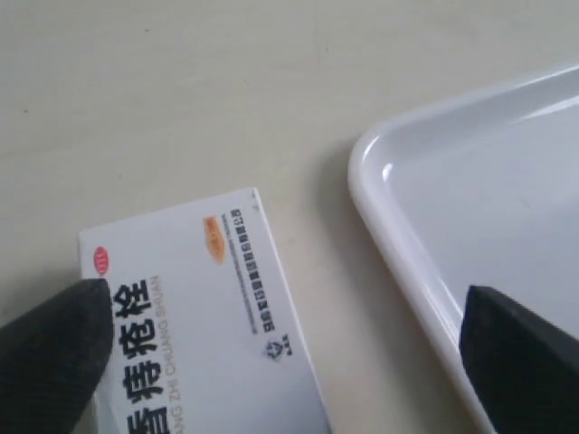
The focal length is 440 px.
> What depth would a depth sensor at the camera report for the surface at 490,80?
~21.0 cm.
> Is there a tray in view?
Yes, on the right side.
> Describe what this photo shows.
A white box with Chinese characters printed on it lies on a pale, plain surface, beside a shallow white tray with rounded corners. Two dark gripper fingers reach in at the lower left and lower right. The box and the tray are both cut off by the edges of the photo.
> What's the distance to the box at pixel 199,306 from the camera position?
~12.0 cm.
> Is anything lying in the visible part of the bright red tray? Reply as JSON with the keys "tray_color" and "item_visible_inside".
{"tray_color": "white, not bright red", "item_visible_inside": false}
